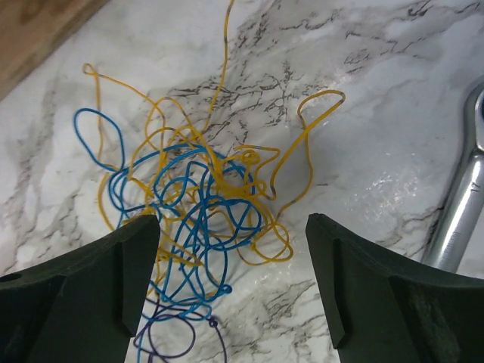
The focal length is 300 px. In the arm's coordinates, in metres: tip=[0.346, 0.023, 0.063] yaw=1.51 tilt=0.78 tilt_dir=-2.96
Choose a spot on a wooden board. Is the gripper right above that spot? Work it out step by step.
Wooden board: pixel (35, 26)
Going straight down, the gripper lands at: (250, 205)
Gap right in the image: about -0.137 m
Gap up in the image: about 0.117 m
Image right, in the arm's axes = (cos(yaw), sin(yaw)) = (cos(1.51), sin(1.51)) = (0.061, 0.998)
Image up, in the arm's axes = (-sin(yaw), cos(yaw)) = (-0.998, 0.061)
Move = gap right * image right + gap up * image up = -0.137 * (0.061, 0.998) + 0.117 * (-0.998, 0.061) = (-0.125, -0.130) m
New position = tip + move = (0.346, 0.023) + (-0.125, -0.130) = (0.221, -0.107) m
Distance to move = sqrt((-0.125)^2 + (-0.130)^2) = 0.180 m
Lined up (within 0.02 m)? 0.180 >= 0.02, so no
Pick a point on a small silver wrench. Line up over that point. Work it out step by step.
Small silver wrench: pixel (464, 202)
Going straight down, the gripper lands at: (250, 205)
Gap right in the image: about 0.123 m
Gap up in the image: about 0.006 m
Image right, in the arm's axes = (cos(yaw), sin(yaw)) = (cos(1.51), sin(1.51)) = (0.061, 0.998)
Image up, in the arm's axes = (-sin(yaw), cos(yaw)) = (-0.998, 0.061)
Move = gap right * image right + gap up * image up = 0.123 * (0.061, 0.998) + 0.006 * (-0.998, 0.061) = (0.002, 0.123) m
New position = tip + move = (0.346, 0.023) + (0.002, 0.123) = (0.348, 0.146) m
Distance to move = sqrt(0.002^2 + 0.123^2) = 0.123 m
Lined up to begin with (within 0.02 m)? 0.123 >= 0.02, so no
